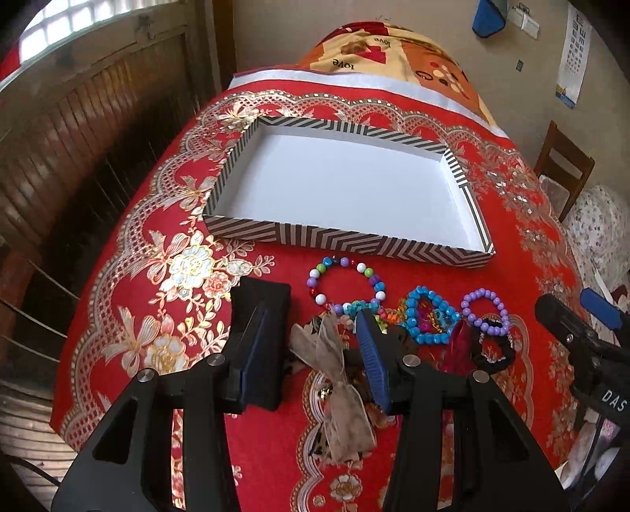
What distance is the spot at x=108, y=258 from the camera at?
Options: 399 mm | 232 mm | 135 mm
232 mm
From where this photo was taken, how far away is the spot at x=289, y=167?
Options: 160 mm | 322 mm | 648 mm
322 mm
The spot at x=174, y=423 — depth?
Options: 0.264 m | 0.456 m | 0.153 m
0.153 m
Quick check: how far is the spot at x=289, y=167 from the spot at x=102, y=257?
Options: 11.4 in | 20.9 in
11.4 in
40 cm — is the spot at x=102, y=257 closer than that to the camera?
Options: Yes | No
Yes
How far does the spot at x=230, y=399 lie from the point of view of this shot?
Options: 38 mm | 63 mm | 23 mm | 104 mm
63 mm
